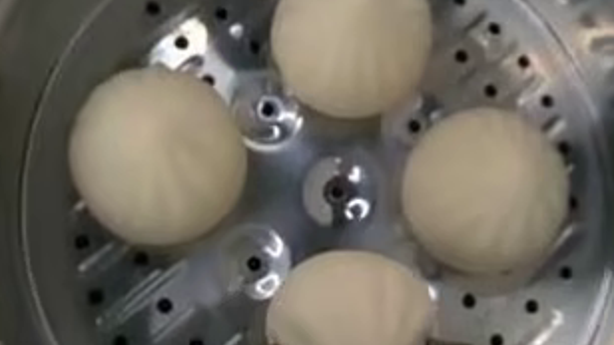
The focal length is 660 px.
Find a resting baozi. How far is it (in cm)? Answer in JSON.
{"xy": [154, 156], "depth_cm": 26.2}
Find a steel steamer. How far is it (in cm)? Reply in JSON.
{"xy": [6, 70], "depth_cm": 25.4}
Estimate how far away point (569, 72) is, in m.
0.33
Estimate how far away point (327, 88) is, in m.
0.29
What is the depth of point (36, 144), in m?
0.29
